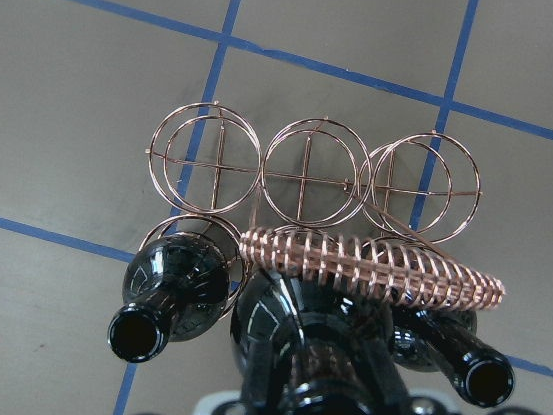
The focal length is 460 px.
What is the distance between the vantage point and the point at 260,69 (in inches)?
18.42

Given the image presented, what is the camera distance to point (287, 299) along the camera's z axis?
183 millimetres

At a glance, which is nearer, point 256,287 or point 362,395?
point 362,395

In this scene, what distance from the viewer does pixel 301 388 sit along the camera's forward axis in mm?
120

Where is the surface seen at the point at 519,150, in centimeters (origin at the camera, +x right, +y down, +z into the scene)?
(25.3, -5.9, 47.5)

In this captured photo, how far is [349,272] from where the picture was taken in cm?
15.4

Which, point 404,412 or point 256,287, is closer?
point 404,412

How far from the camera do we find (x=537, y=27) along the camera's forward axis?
1.542 ft

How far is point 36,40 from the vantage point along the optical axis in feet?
1.521

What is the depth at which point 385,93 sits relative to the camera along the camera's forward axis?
18.52 inches

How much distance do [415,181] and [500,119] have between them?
0.361 feet

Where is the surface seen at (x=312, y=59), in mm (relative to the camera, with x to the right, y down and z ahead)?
(37, -151, 468)

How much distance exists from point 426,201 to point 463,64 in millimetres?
147

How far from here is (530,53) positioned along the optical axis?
1.545 ft

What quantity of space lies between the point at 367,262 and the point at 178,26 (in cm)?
39.2

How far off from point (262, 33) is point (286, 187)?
0.159m

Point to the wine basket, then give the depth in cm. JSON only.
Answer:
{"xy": [380, 264], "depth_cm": 15.5}

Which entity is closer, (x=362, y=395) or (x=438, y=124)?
(x=362, y=395)
